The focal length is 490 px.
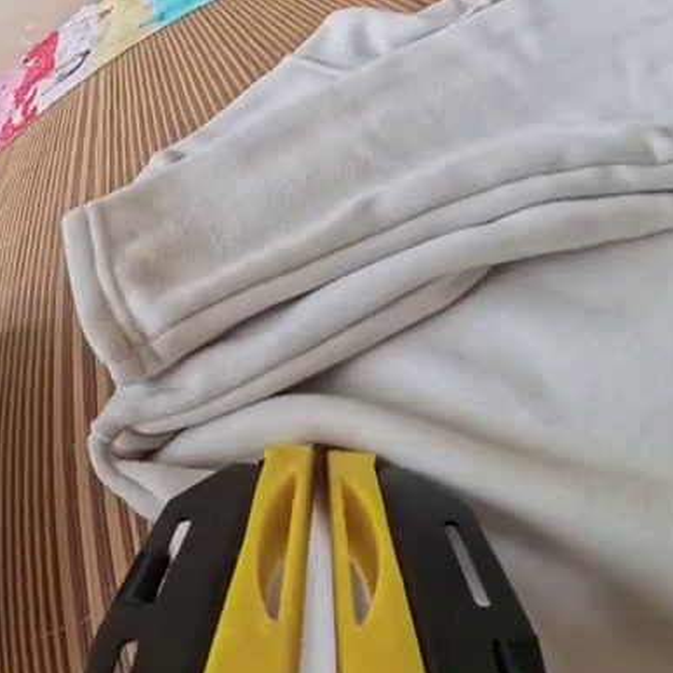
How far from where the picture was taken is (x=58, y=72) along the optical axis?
2.610 ft

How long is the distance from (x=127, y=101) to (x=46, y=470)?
437 mm

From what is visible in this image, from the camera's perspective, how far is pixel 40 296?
34.4cm

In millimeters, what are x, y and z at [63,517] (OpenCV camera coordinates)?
(-144, 87, 219)

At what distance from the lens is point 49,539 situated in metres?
0.214

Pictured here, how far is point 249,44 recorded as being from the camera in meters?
0.475

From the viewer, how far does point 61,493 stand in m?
0.229

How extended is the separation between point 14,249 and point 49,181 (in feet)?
0.324

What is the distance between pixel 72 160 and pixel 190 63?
168 mm

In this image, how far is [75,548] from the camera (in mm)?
206

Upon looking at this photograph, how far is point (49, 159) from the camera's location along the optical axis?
1.680ft

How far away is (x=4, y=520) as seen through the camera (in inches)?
9.25

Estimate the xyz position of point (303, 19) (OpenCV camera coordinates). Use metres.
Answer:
(-0.031, -0.329, 0.462)

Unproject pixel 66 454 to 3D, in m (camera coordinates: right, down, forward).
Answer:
(-0.150, 0.059, 0.242)

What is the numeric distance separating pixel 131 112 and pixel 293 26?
187 mm

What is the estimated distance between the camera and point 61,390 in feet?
0.895
